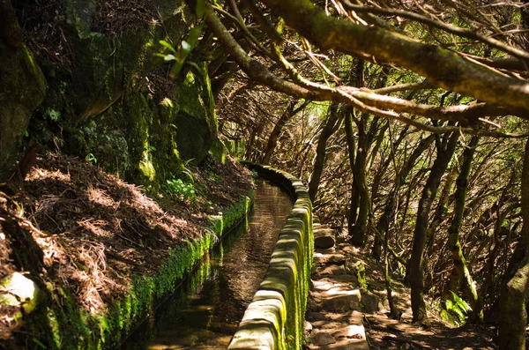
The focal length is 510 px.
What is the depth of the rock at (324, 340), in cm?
613.7
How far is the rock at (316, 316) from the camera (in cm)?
701.2
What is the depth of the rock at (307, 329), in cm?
635.0
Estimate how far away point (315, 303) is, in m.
7.281
